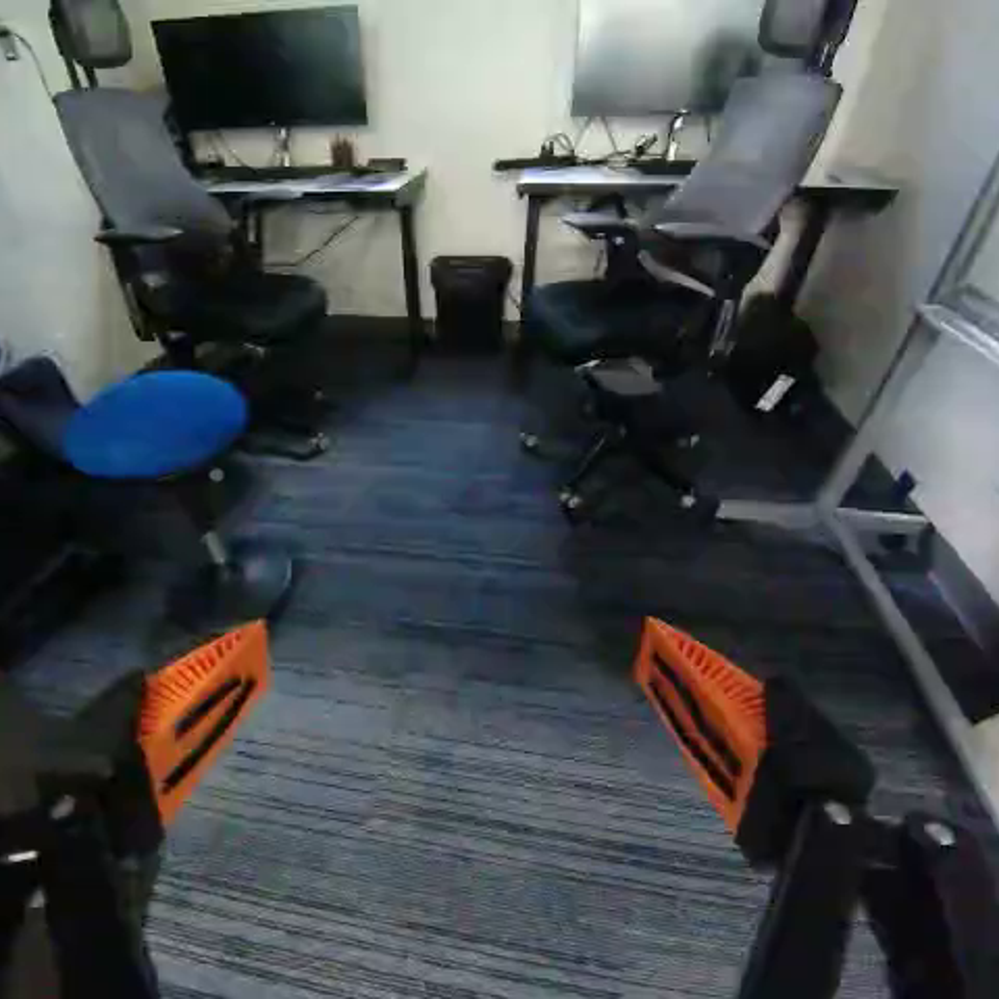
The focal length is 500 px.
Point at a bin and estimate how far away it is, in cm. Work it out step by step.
Position in the image: (473, 300)
Endpoints: (436, 304), (504, 304)
Size in pixels = 504 - 436 = 68 px
True size ≈ 31.8 cm
Distance from the camera = focal length * true size / size in pixels = 500 * 31.8 / 68 = 233.8 cm
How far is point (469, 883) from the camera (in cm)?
82.3
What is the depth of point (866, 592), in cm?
116.7
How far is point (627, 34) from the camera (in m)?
1.662
